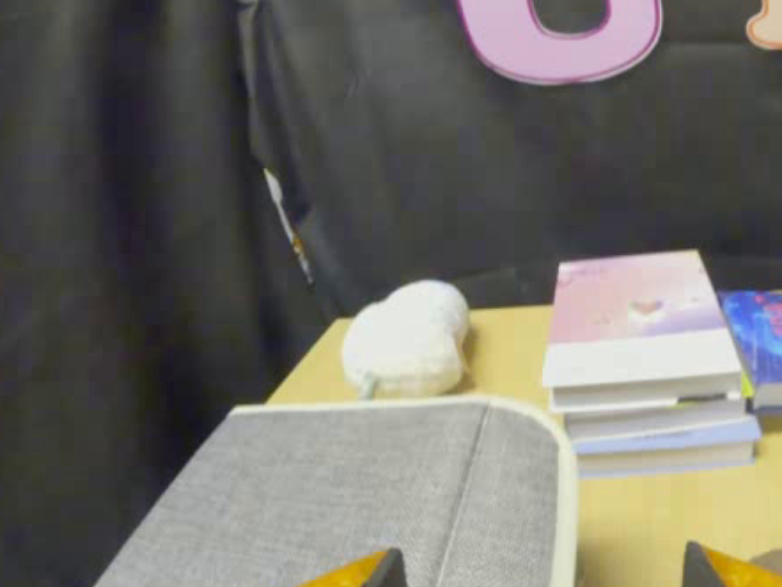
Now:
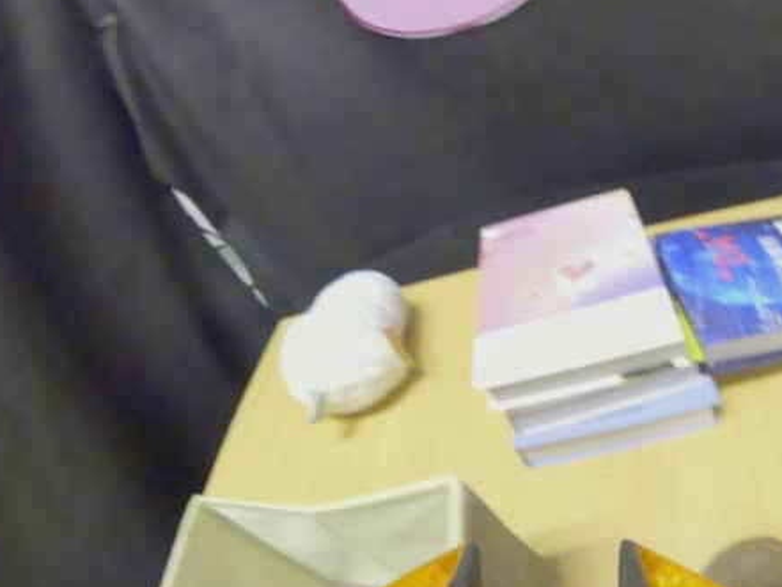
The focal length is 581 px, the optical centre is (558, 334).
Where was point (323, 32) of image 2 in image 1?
[445, 59]
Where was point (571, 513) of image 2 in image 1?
[613, 515]
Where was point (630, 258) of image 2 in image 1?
[697, 303]
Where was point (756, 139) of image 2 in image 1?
out of view
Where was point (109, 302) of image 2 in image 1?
[177, 258]
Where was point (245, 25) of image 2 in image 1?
[378, 36]
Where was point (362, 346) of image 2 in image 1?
[427, 342]
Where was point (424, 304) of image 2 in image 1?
[483, 327]
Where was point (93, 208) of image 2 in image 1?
[188, 167]
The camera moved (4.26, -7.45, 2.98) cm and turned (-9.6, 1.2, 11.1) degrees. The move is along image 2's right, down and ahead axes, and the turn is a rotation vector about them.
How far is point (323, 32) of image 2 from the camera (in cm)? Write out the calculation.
Same point in image 1: (445, 59)
Lens distortion: too large to triangulate
Depth ≈ 63.8 cm
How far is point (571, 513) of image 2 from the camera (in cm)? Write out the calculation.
Same point in image 1: (613, 515)
Lens distortion: too large to triangulate
Depth ≈ 44.9 cm
